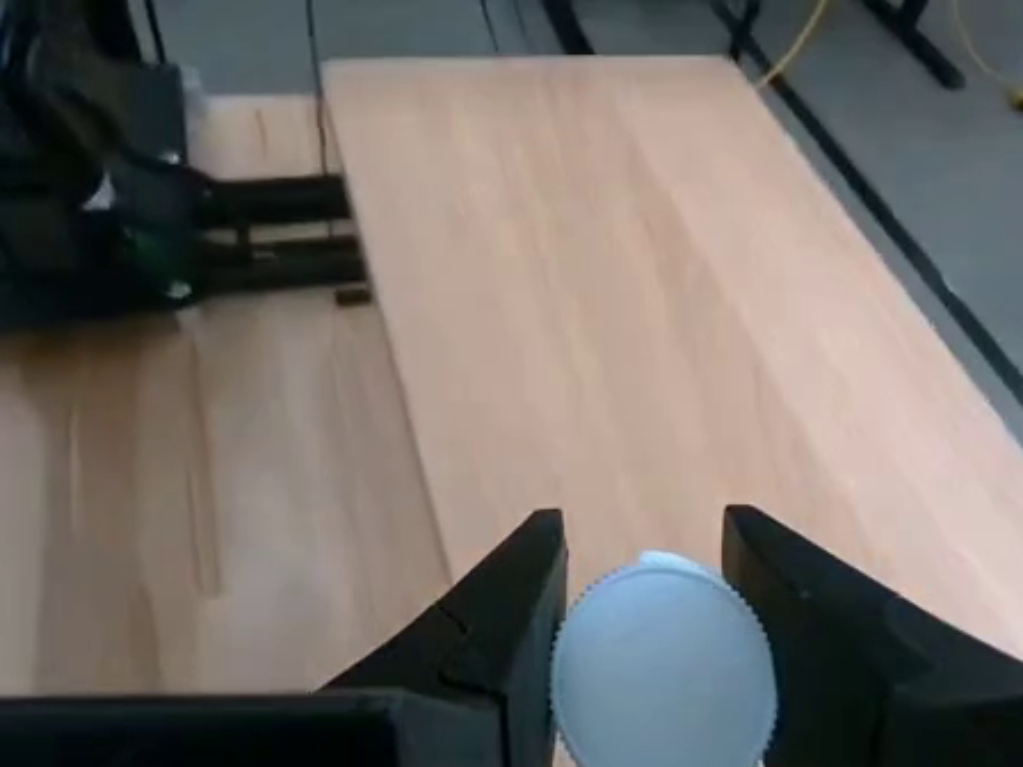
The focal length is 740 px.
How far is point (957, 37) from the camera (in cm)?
279.6
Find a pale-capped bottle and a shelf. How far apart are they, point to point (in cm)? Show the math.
Pale-capped bottle: pixel (661, 676), depth: about 8.0 cm
Shelf: pixel (656, 297), depth: about 25.4 cm
Gap in the image plane: about 7.0 cm
Depth gap = 25.4 - 8.0 = 17.4 cm
Straight-line distance = sqrt(gap in the image plane^2 + depth gap^2) = sqrt(7.0^2 + 17.4^2) = 18.8 cm
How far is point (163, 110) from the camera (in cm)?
43.5
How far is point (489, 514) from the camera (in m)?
0.195
